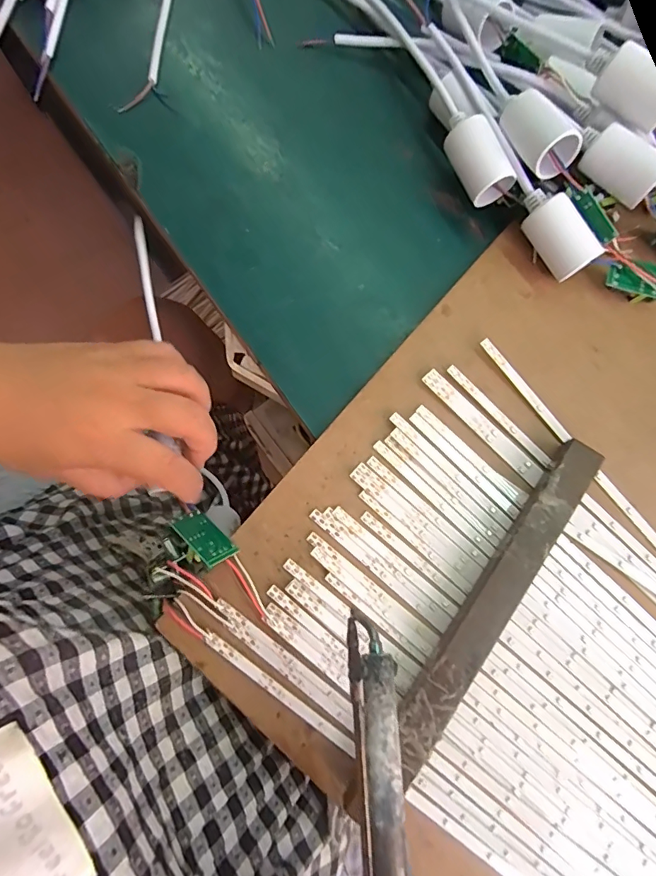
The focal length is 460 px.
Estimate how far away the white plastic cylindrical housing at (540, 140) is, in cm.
26.4
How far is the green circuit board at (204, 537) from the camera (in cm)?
25.1
